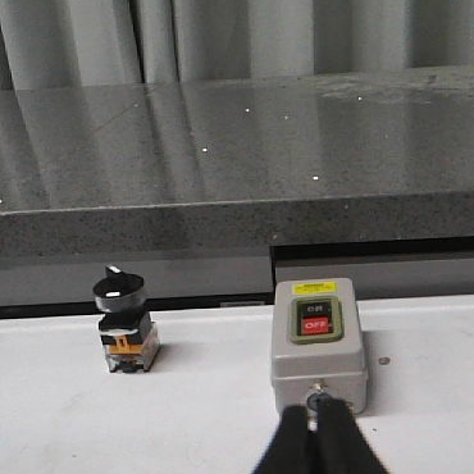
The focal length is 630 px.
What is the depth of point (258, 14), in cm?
104.9
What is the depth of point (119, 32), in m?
0.999
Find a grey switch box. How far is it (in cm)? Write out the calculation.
Position in the image: (319, 356)
Edges: (272, 345), (363, 345)
Size in pixels = 363 - 272 = 91 px
Actual size ~ 5.6 cm
Depth = focal length * actual size / size in pixels = 630 * 5.6 / 91 = 38.8 cm
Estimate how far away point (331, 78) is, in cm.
98.4
